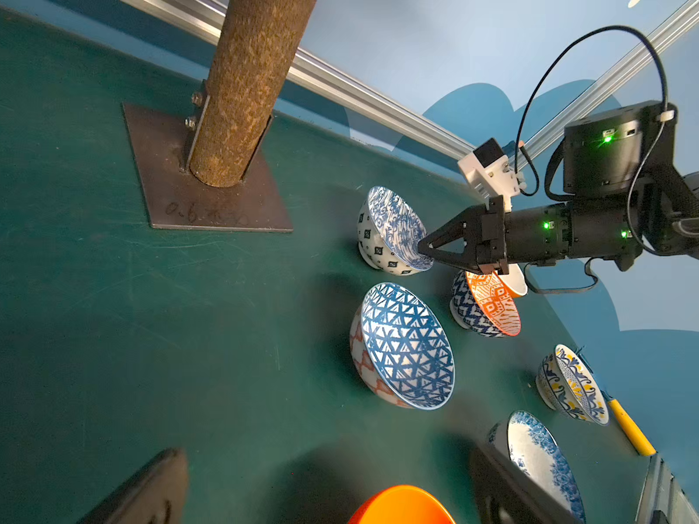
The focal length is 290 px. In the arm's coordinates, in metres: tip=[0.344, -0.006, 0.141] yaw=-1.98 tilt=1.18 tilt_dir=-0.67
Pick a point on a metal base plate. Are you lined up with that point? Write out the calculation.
Metal base plate: pixel (185, 204)
Spot straight below the gripper: (221, 480)
Error right in the picture ≈ -0.076 m
Error up in the picture ≈ 0.190 m
Picture right, in the arm's axes = (cos(yaw), sin(yaw)) = (cos(-1.98), sin(-1.98)) = (-0.398, -0.917)
Picture up, in the arm's axes = (-sin(yaw), cos(yaw)) = (0.917, -0.398)
Move = error right × picture right + error up × picture up = -0.076 × (-0.398, -0.917) + 0.190 × (0.917, -0.398) = (0.204, -0.006) m
Goal = tip + move = (0.344, -0.006) + (0.204, -0.006) = (0.548, -0.012) m
Distance to move = √(0.204² + (-0.006)²) = 0.204 m
Lined up (within 0.02 m)? 0.204 ≥ 0.02, so no
